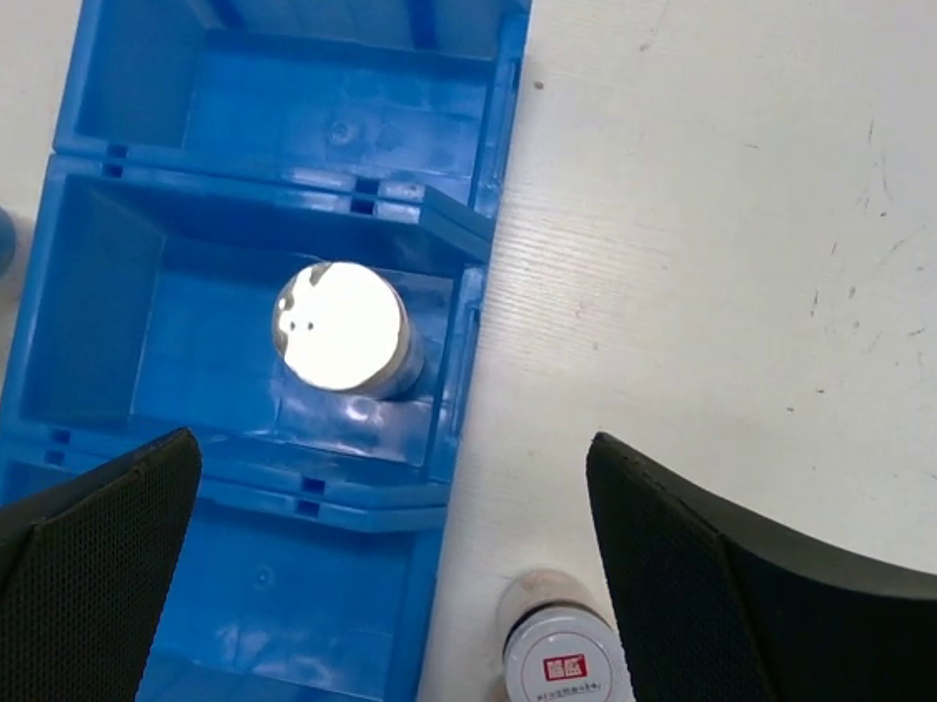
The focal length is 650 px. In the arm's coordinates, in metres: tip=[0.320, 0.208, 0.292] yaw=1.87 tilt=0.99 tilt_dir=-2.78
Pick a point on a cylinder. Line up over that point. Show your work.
Cylinder: at (345, 335)
Going straight down, the gripper lands at: (447, 441)
Error right in the image ≈ -0.037 m
Error up in the image ≈ 0.046 m
Image right, in the arm's axes = (cos(yaw), sin(yaw)) = (cos(1.87), sin(1.87)) = (-0.295, 0.956)
Image up, in the arm's axes = (-sin(yaw), cos(yaw)) = (-0.956, -0.295)
Move = error right × image right + error up × image up = -0.037 × (-0.295, 0.956) + 0.046 × (-0.956, -0.295) = (-0.033, -0.049) m
Goal = tip + move = (0.320, 0.208) + (-0.033, -0.049) = (0.287, 0.159) m
Length of the move = √((-0.033)² + (-0.049)²) = 0.059 m
Lined up before the move (within 0.02 m)? 0.059 ≥ 0.02, so no
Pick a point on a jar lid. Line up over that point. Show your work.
Jar lid: at (568, 672)
Going straight down, the gripper lands at: (447, 441)
Error right in the image ≈ 0.062 m
Error up in the image ≈ -0.113 m
Image right, in the arm's axes = (cos(yaw), sin(yaw)) = (cos(1.87), sin(1.87)) = (-0.295, 0.956)
Image up, in the arm's axes = (-sin(yaw), cos(yaw)) = (-0.956, -0.295)
Move = error right × image right + error up × image up = 0.062 × (-0.295, 0.956) + (-0.113) × (-0.956, -0.295) = (0.090, 0.093) m
Goal = tip + move = (0.320, 0.208) + (0.090, 0.093) = (0.410, 0.301) m
Length of the move = √(0.090² + 0.093²) = 0.129 m
Lined up before the move (within 0.02 m)? 0.129 ≥ 0.02, so no
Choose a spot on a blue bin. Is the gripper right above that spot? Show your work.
Blue bin: at (268, 122)
Going straight down, the gripper lands at: (447, 441)
Error right in the image ≈ -0.125 m
Error up in the image ≈ 0.218 m
Image right, in the arm's axes = (cos(yaw), sin(yaw)) = (cos(1.87), sin(1.87)) = (-0.295, 0.956)
Image up, in the arm's axes = (-sin(yaw), cos(yaw)) = (-0.956, -0.295)
Move = error right × image right + error up × image up = -0.125 × (-0.295, 0.956) + 0.218 × (-0.956, -0.295) = (-0.172, -0.184) m
Goal = tip + move = (0.320, 0.208) + (-0.172, -0.184) = (0.148, 0.024) m
Length of the move = √((-0.172)² + (-0.184)²) = 0.252 m
Lined up (within 0.02 m)? 0.252 ≥ 0.02, so no
